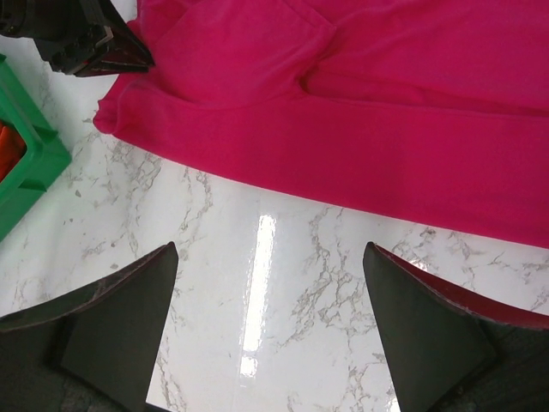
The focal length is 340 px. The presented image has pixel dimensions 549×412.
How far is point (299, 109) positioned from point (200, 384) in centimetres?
30.1

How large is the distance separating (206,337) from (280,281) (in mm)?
102

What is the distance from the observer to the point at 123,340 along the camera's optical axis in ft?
0.322

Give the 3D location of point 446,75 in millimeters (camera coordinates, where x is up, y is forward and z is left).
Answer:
(114, 291, -152)

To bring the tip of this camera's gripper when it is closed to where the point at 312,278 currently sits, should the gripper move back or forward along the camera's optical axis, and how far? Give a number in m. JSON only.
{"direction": "forward", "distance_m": 0.173}

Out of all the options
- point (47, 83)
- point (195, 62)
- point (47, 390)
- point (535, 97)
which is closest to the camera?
point (47, 390)

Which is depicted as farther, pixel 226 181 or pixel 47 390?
pixel 226 181

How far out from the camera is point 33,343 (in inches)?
2.43

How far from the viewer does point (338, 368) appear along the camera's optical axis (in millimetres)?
310

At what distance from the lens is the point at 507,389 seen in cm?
6.2

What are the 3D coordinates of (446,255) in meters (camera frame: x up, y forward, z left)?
(-0.042, 0.290, -0.151)

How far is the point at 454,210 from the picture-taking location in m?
0.285

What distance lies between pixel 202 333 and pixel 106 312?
287mm

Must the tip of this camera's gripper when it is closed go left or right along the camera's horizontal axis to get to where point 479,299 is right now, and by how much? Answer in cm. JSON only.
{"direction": "right", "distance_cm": 5.5}

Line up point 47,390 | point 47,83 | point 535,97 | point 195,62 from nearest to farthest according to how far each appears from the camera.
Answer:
1. point 47,390
2. point 535,97
3. point 195,62
4. point 47,83

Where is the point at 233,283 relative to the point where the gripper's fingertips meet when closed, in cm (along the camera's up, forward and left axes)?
(-5.8, 19.7, 3.8)

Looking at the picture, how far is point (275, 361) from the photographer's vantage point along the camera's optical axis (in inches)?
12.92

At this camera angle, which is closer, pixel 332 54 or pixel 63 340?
pixel 63 340

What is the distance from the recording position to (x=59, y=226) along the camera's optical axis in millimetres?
418

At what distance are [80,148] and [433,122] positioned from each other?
401 millimetres

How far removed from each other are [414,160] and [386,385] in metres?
0.203

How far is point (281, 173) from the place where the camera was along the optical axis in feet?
1.072

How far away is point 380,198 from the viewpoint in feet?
0.987

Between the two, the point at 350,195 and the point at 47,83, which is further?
the point at 47,83

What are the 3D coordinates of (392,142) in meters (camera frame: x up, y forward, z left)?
(0.058, 0.300, -0.107)

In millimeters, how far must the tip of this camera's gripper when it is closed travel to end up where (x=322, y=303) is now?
190

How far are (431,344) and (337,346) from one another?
24.4cm
